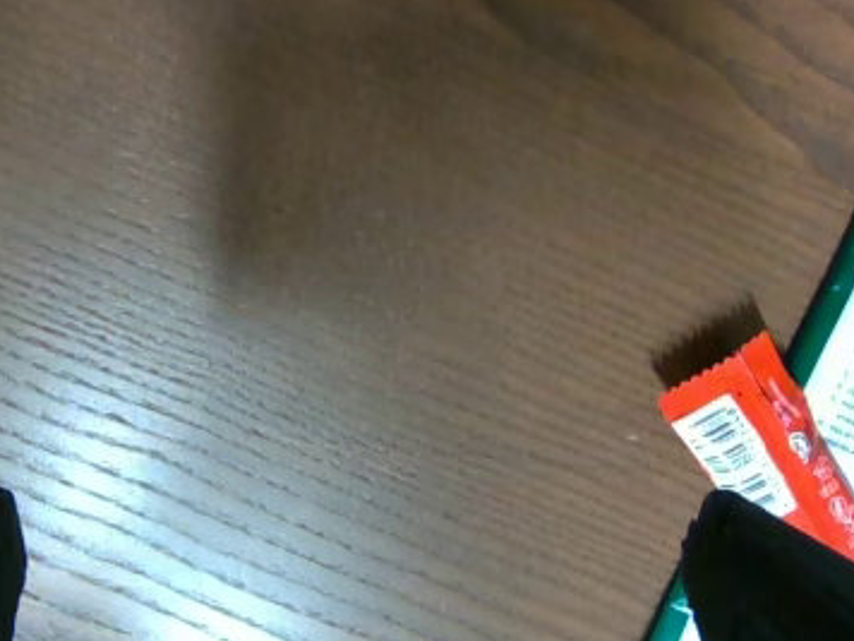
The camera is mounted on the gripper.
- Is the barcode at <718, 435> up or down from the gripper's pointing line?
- It's down.
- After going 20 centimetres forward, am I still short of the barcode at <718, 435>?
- no
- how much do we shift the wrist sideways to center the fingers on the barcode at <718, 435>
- I'd say 9.2 centimetres right.
